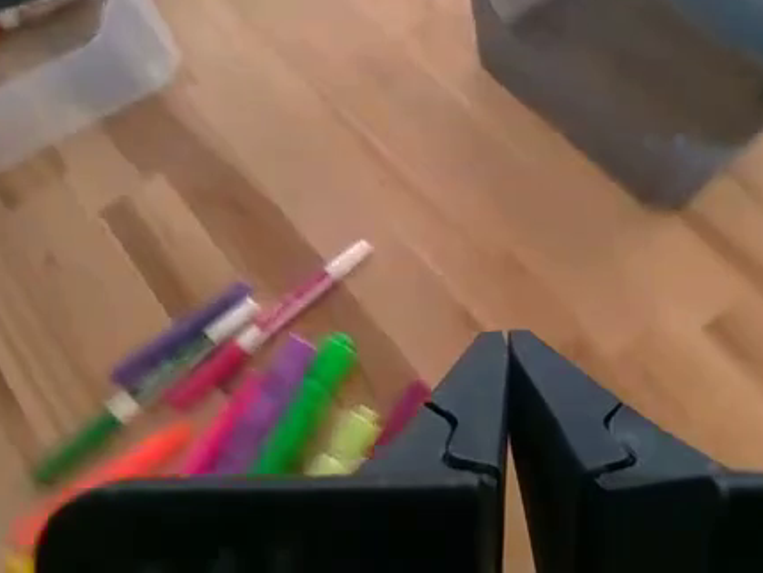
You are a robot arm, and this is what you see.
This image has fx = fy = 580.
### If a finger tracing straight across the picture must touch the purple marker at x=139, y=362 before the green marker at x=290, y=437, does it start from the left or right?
Left.

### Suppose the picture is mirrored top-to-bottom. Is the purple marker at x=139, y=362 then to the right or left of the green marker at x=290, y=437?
Left.

